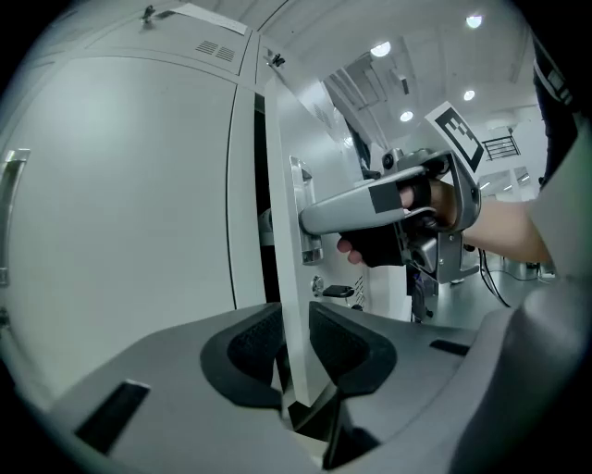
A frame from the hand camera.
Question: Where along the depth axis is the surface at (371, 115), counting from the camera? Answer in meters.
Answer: 3.825

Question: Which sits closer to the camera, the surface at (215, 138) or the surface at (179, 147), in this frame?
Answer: surface at (179, 147)

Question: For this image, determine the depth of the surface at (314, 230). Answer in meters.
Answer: 0.104

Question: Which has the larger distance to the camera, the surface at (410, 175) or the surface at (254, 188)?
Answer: surface at (254, 188)

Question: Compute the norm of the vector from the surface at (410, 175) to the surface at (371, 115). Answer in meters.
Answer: 6.342

